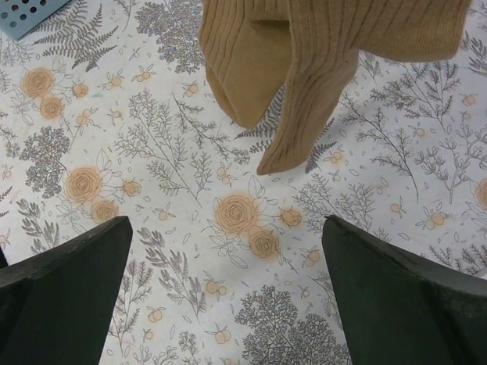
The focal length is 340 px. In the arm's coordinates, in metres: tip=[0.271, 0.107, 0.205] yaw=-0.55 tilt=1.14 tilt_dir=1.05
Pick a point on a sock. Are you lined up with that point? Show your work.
Sock: pixel (402, 24)
Spot straight below the gripper: (239, 251)
Gap right in the picture ~ 0.079 m
Gap up in the picture ~ 0.081 m
Picture right, in the arm's axes = (cos(yaw), sin(yaw)) = (cos(-0.55), sin(-0.55)) = (0.853, -0.523)
Picture up, in the arm's axes = (-sin(yaw), cos(yaw)) = (0.523, 0.853)
Move = gap right * picture right + gap up * picture up = 0.079 * (0.853, -0.523) + 0.081 * (0.523, 0.853) = (0.110, 0.028) m
Target = tip + move = (0.271, 0.107) + (0.110, 0.028) = (0.381, 0.135) m
Distance to move = sqrt(0.110**2 + 0.028**2) = 0.114 m
Lined up (within 0.02 m)? 0.114 >= 0.02, so no
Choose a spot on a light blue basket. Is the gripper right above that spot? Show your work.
Light blue basket: pixel (17, 8)
Spot straight below the gripper: (239, 251)
Gap right in the picture ~ -0.255 m
Gap up in the picture ~ 0.278 m
Picture right, in the arm's axes = (cos(yaw), sin(yaw)) = (cos(-0.55), sin(-0.55)) = (0.853, -0.523)
Picture up, in the arm's axes = (-sin(yaw), cos(yaw)) = (0.523, 0.853)
Move = gap right * picture right + gap up * picture up = -0.255 * (0.853, -0.523) + 0.278 * (0.523, 0.853) = (-0.072, 0.370) m
Target = tip + move = (0.271, 0.107) + (-0.072, 0.370) = (0.199, 0.477) m
Distance to move = sqrt((-0.072)**2 + 0.370**2) = 0.377 m
Lined up (within 0.02 m)? 0.377 >= 0.02, so no
